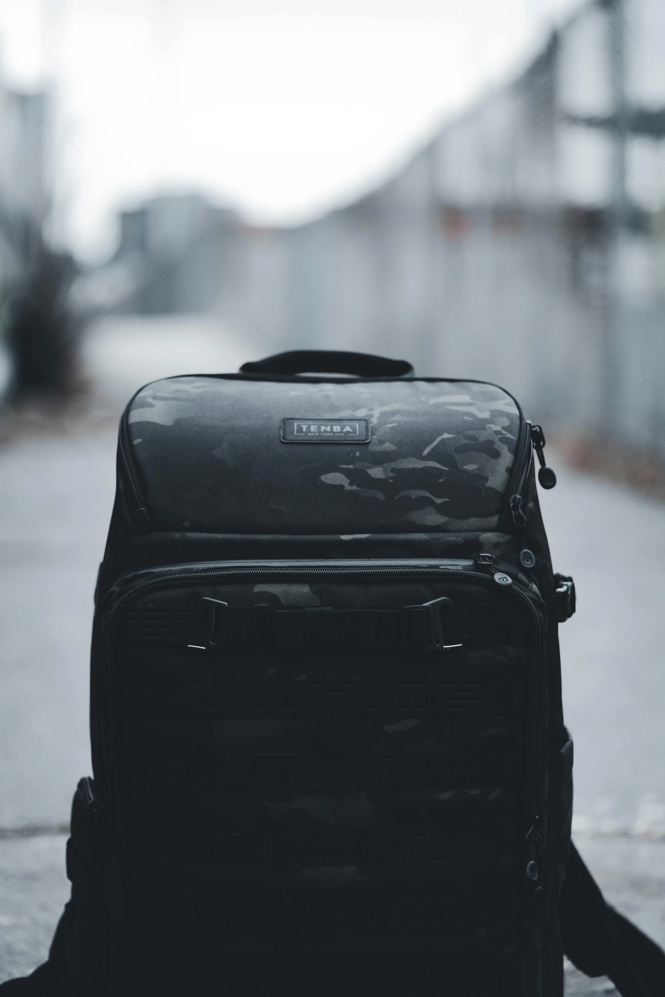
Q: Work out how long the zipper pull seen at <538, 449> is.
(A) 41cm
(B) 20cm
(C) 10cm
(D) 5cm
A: D
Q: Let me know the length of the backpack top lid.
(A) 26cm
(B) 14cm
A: A
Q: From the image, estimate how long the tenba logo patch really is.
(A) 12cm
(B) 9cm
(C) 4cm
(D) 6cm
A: D
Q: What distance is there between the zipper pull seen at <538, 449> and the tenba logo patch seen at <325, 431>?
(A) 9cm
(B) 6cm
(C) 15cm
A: C
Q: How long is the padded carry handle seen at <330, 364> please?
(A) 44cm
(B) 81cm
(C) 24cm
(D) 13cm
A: D
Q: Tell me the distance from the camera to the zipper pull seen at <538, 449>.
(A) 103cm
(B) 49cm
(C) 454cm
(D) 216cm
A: A
